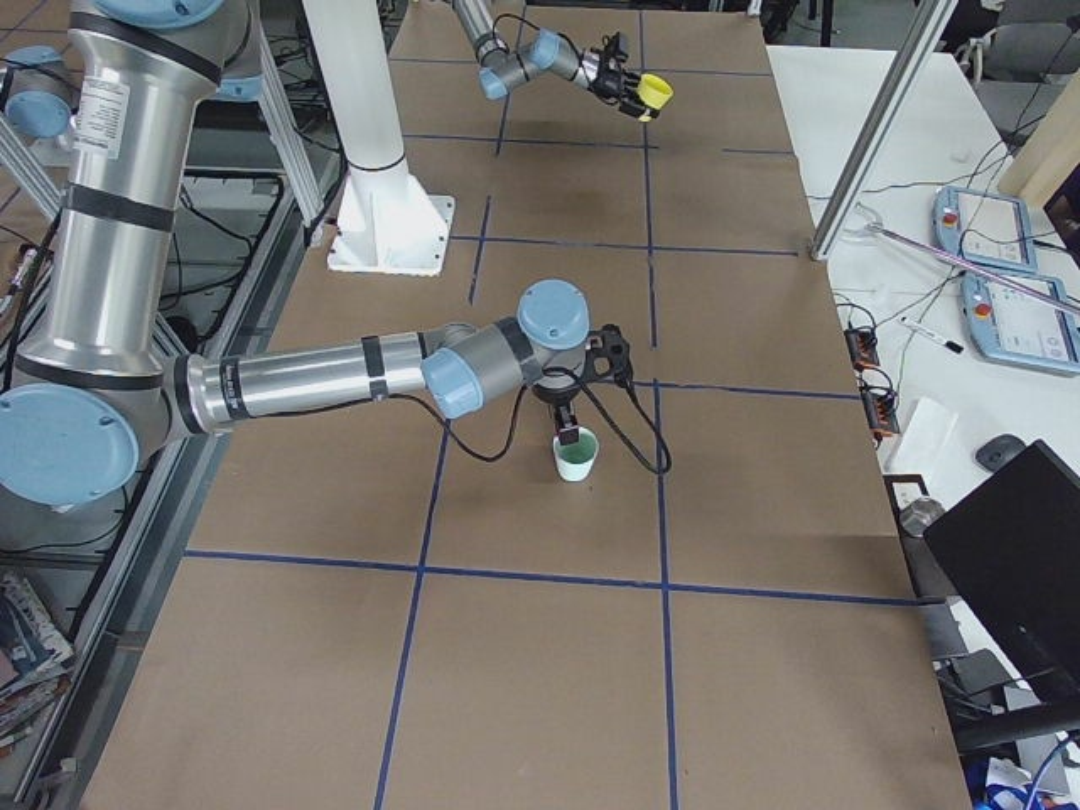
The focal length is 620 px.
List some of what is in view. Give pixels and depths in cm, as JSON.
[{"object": "black laptop", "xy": [1011, 547], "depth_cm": 82.6}, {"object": "white paper sheet", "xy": [923, 446], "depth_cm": 126.2}, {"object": "black computer mouse", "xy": [999, 449], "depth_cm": 124.2}]
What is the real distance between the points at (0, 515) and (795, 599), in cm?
219.1
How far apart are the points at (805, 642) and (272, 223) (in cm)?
249.2
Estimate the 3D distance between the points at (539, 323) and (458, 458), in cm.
53.7
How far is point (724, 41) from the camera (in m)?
2.052
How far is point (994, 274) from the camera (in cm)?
150.7
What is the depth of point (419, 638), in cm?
96.0
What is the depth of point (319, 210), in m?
1.422
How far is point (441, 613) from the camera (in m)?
0.982
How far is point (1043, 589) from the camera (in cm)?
79.5
